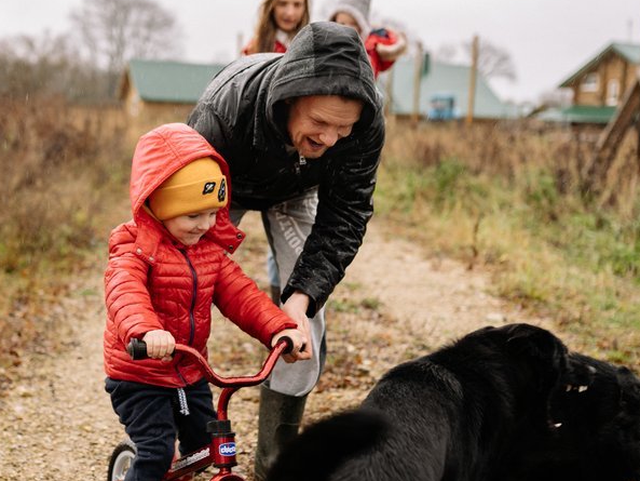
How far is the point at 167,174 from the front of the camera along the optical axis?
2397 mm

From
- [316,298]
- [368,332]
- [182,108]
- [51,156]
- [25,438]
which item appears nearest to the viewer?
[316,298]

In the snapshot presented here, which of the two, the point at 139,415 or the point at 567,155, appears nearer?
the point at 139,415

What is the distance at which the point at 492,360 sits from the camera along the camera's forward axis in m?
2.80

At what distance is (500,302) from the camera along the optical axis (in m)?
6.58

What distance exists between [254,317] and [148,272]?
16.7 inches

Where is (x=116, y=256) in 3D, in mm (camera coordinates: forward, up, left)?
(2488, -56, 703)

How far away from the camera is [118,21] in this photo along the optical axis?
144ft

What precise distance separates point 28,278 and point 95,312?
83cm

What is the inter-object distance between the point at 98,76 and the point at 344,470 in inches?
741

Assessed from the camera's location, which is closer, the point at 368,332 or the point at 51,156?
the point at 368,332

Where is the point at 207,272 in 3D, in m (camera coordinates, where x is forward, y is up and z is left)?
(2.64, -0.12, 0.41)

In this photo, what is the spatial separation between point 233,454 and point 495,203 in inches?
284

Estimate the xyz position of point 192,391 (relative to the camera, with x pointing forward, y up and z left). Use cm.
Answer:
(268, -56, 47)

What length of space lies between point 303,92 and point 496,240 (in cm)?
601

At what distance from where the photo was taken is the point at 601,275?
6.76 m

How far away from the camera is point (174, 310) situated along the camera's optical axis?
2577mm

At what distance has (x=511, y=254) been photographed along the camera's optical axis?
759 cm

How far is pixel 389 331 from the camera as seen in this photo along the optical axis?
5857 millimetres

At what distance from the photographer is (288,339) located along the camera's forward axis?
253 centimetres

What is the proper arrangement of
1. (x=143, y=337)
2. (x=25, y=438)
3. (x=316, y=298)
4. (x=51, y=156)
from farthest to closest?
(x=51, y=156) → (x=25, y=438) → (x=316, y=298) → (x=143, y=337)

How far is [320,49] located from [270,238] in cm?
108
